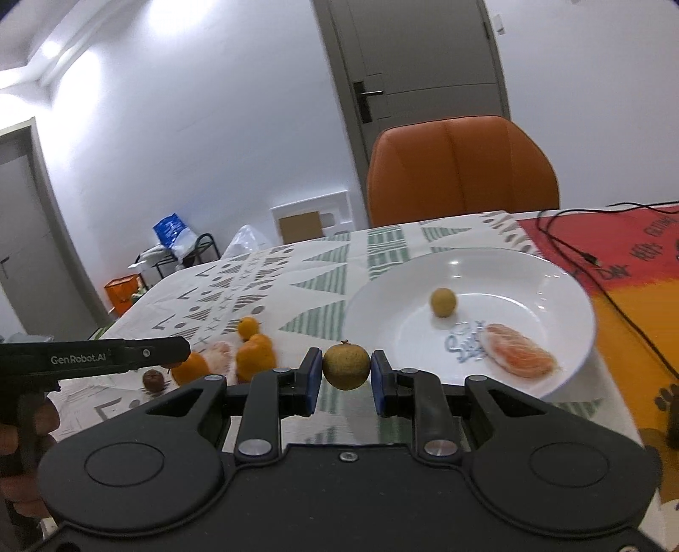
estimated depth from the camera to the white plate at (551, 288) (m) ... 0.241
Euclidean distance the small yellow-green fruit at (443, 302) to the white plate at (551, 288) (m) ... 0.103
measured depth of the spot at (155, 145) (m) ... 1.655
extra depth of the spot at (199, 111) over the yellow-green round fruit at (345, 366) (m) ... 1.414
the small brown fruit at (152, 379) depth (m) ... 0.279
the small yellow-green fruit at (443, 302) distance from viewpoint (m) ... 0.279
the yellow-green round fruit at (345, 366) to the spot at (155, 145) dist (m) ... 2.191
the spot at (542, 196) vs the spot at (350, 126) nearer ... spot at (542, 196)
